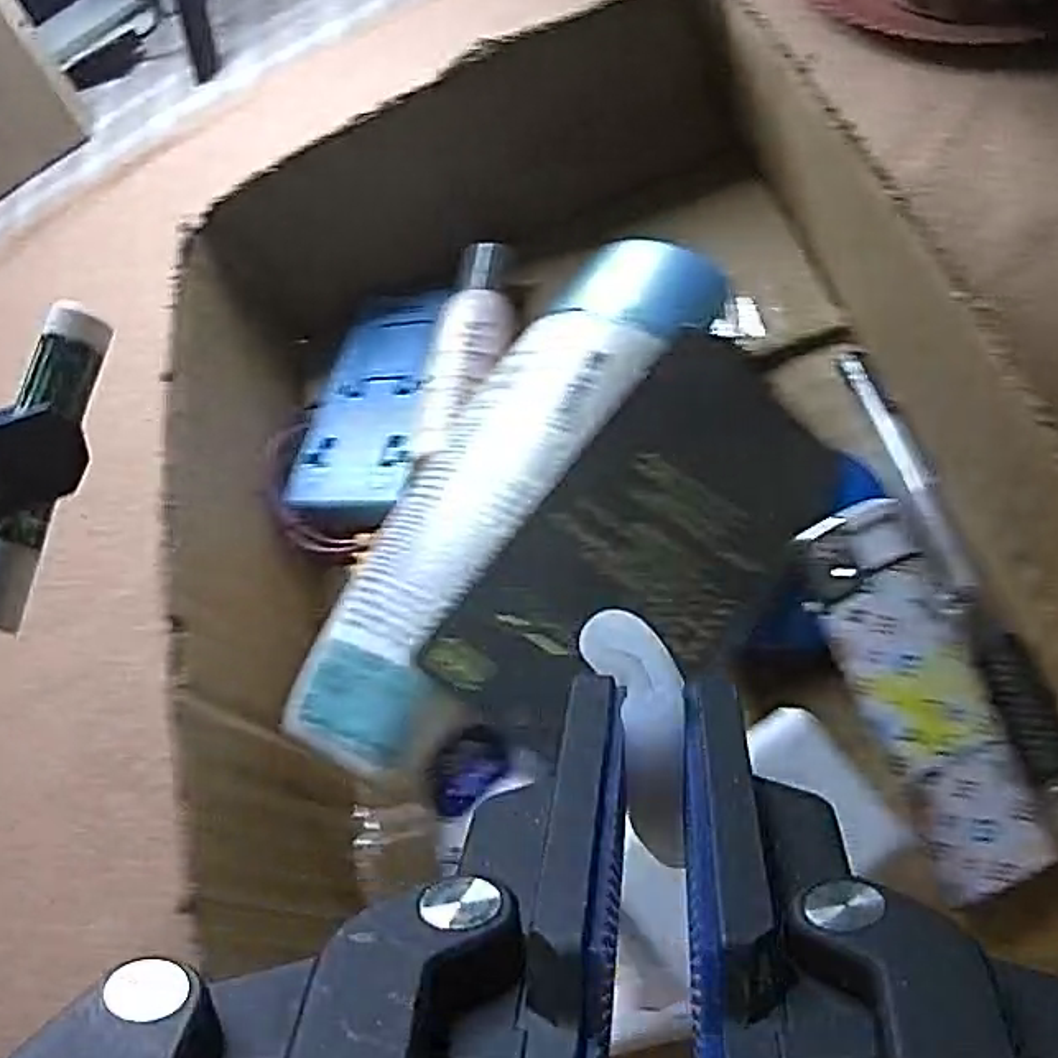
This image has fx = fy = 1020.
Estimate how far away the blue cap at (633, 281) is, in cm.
25.8
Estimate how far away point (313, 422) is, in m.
0.282
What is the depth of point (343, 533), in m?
0.263
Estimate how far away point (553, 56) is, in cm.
26.9
